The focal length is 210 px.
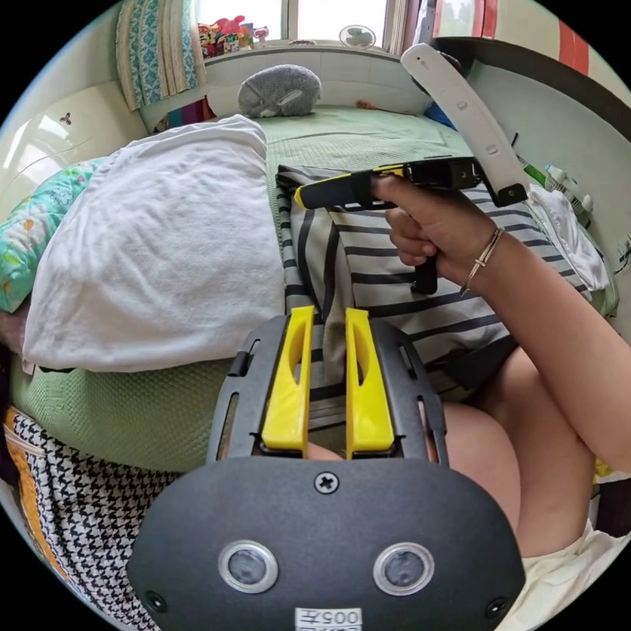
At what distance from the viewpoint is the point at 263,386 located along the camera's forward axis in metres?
0.077

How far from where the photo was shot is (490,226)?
0.110 metres

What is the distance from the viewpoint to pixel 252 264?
0.180 m

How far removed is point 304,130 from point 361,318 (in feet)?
2.220

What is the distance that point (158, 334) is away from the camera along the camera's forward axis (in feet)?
0.469

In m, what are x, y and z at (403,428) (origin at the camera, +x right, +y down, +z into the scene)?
(0.030, 0.039, 0.062)

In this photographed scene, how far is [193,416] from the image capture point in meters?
0.168

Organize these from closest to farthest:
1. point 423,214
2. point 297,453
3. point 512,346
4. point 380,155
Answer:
point 297,453, point 423,214, point 512,346, point 380,155

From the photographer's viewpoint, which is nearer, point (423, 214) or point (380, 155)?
point (423, 214)

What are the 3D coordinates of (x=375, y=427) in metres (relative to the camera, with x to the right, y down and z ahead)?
(0.020, 0.038, 0.064)

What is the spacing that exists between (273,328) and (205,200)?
0.558 feet

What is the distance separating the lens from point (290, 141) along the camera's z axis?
43.9cm

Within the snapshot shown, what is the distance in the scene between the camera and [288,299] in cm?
20.4

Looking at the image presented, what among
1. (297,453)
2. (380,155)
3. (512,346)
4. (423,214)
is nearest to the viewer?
(297,453)

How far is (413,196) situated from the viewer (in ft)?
0.406

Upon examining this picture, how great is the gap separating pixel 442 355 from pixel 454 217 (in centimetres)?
11.6

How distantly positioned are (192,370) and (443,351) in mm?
234

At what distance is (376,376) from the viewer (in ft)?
0.265

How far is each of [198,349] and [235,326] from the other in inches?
1.41

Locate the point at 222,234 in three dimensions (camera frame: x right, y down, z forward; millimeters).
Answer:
(-86, -74, 177)

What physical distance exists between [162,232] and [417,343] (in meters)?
0.245

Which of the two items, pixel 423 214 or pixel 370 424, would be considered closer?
pixel 370 424

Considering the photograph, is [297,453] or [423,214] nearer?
[297,453]
